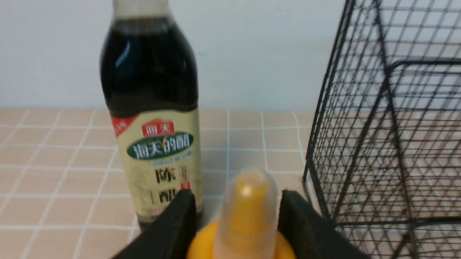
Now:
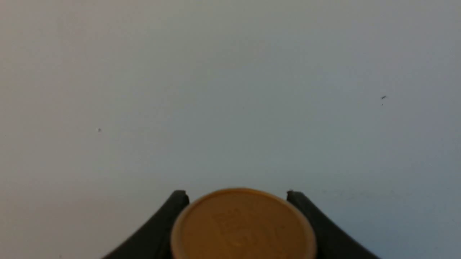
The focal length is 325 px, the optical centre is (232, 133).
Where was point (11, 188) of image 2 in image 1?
out of view
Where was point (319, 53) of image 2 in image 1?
out of view
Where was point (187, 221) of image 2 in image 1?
on the gripper
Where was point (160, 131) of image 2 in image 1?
out of view
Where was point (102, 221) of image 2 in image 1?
out of view
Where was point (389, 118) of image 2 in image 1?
out of view
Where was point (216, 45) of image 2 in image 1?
out of view
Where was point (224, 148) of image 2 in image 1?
out of view
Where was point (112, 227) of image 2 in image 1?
out of view
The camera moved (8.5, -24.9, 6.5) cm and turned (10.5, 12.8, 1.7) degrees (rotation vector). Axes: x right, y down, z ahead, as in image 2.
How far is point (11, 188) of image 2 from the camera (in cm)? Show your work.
Match in image 1: out of view, so can't triangulate
Depth ≈ 26.5 cm
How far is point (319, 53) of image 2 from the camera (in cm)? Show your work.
Match in image 1: out of view, so can't triangulate
Depth ≈ 26.5 cm
